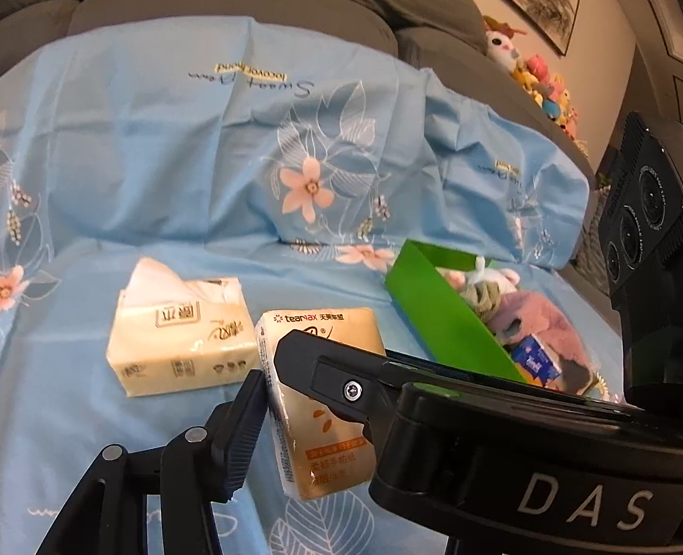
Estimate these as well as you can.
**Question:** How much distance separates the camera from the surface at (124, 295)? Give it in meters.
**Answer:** 0.197

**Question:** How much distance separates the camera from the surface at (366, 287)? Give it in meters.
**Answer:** 0.388

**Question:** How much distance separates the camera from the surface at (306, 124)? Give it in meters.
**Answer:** 0.373

